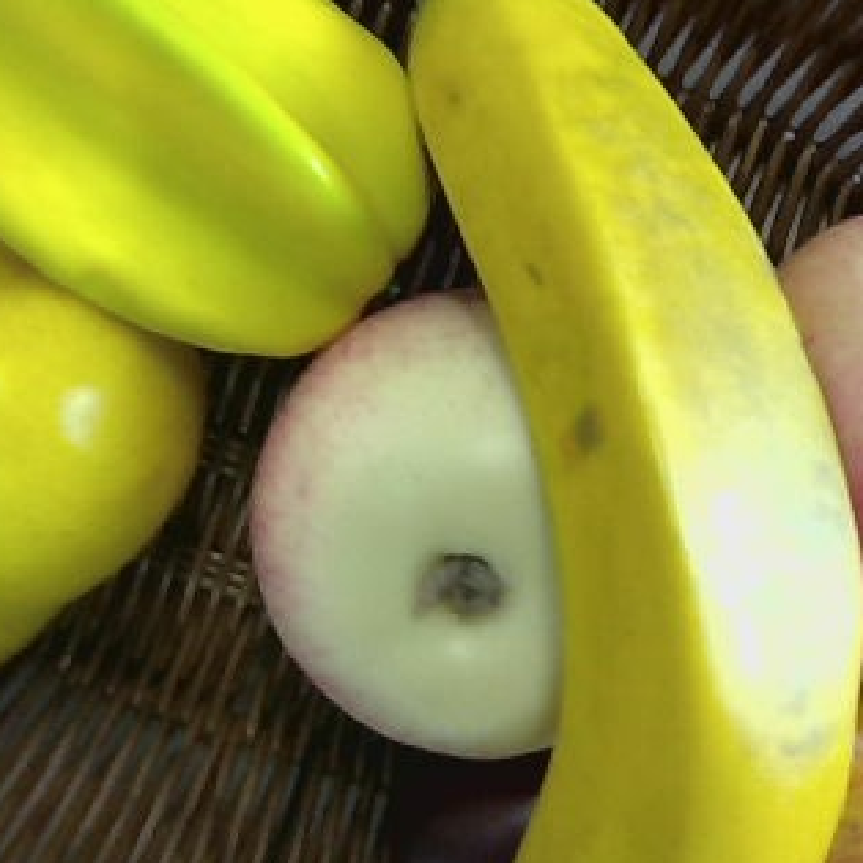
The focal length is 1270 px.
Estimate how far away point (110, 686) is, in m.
0.274
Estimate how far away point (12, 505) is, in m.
0.205
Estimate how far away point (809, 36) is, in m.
0.243
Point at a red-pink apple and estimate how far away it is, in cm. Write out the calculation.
Pixel: (398, 519)
Opposite edges: (354, 326), (446, 752)
Apparent size = sqrt((446 - 354)^2 + (752 - 326)^2) = 436 px
True size: about 7.1 cm
Depth = focal length * true size / apparent size = 1270 * 7.1 / 436 = 20.7 cm
